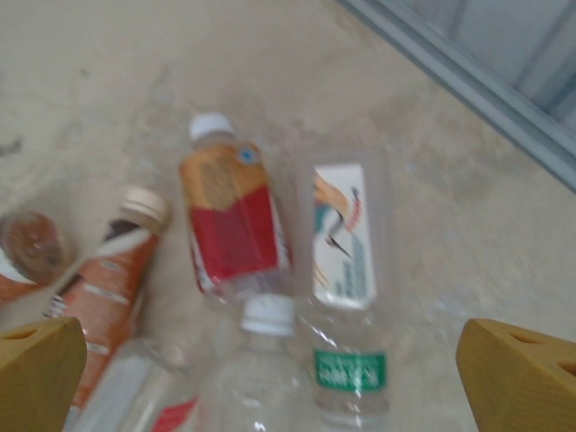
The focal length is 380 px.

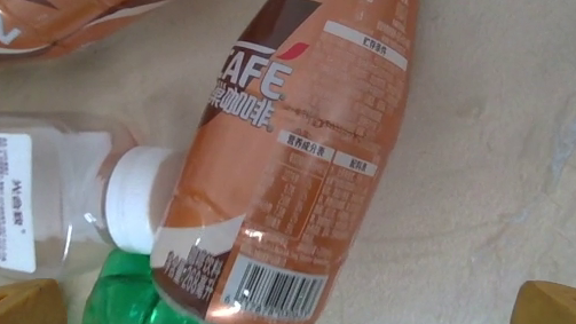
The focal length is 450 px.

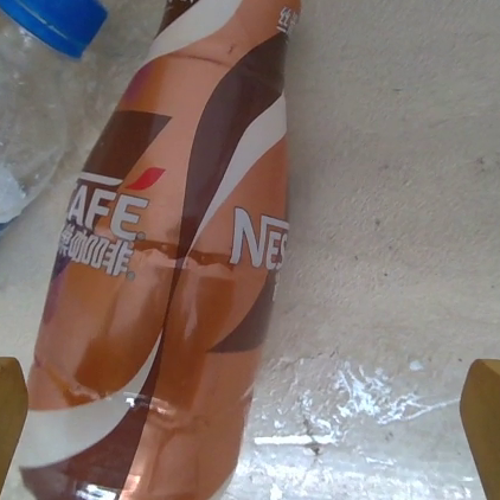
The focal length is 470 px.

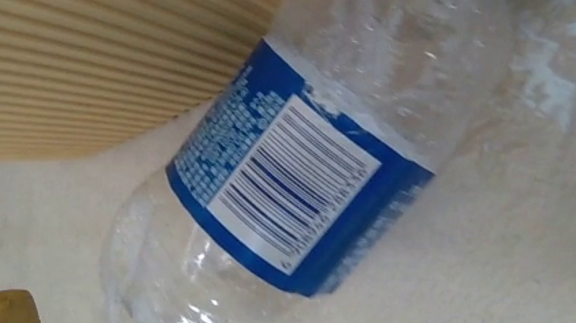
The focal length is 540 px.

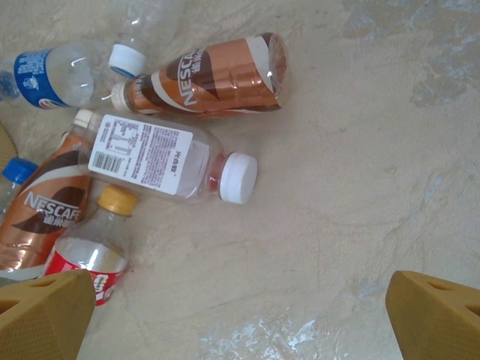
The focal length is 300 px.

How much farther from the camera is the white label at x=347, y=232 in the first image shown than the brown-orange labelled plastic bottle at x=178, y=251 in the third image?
10.1 centimetres.
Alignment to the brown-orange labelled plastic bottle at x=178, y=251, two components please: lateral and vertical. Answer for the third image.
1.4 centimetres left / 2.0 centimetres up.
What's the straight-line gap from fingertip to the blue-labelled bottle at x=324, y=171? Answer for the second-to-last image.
3.3 centimetres.
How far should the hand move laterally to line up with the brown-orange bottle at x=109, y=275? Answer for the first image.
10.5 centimetres left.
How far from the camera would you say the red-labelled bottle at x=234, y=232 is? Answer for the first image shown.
22.0 centimetres.
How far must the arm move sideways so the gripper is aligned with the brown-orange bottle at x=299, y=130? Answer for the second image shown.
0.3 centimetres right.
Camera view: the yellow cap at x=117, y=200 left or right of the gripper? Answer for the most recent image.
Left.
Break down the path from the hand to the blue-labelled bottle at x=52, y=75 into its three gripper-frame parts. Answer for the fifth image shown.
17.3 centimetres left / 3.6 centimetres up / 21.2 centimetres forward.
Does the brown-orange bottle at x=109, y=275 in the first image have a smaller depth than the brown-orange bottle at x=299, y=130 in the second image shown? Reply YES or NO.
NO.
